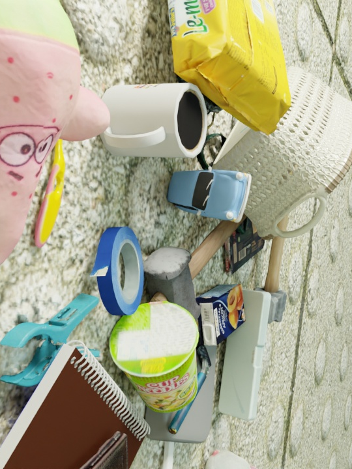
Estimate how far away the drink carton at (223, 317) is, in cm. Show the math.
Edge pixels: (211, 288), (233, 332)
Physical size across the line of sight ~ 7.0 cm
Size in pixels = sqrt((233 - 211)**2 + (332 - 288)**2) = 49 px
Focal length ~ 600 px
Distance = focal length * physical size / size in pixels = 600 * 7.0 / 49 = 85.7 cm
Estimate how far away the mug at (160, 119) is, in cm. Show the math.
Edge pixels: (100, 136), (206, 136)
Physical size across the line of sight ~ 10.9 cm
Size in pixels = 206 - 100 = 106 px
Distance = focal length * physical size / size in pixels = 600 * 10.9 / 106 = 61.7 cm
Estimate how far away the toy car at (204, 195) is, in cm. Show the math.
Edge pixels: (168, 185), (247, 199)
Physical size across the line of sight ~ 9.6 cm
Size in pixels = sqrt((247 - 168)**2 + (199 - 185)**2) = 80 px
Distance = focal length * physical size / size in pixels = 600 * 9.6 / 80 = 72.0 cm
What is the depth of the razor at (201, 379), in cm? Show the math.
Edge pixels: (205, 346), (173, 434)
Physical size across the line of sight ~ 12.3 cm
Size in pixels = sqrt((205 - 173)**2 + (434 - 346)**2) = 94 px
Distance = focal length * physical size / size in pixels = 600 * 12.3 / 94 = 78.5 cm
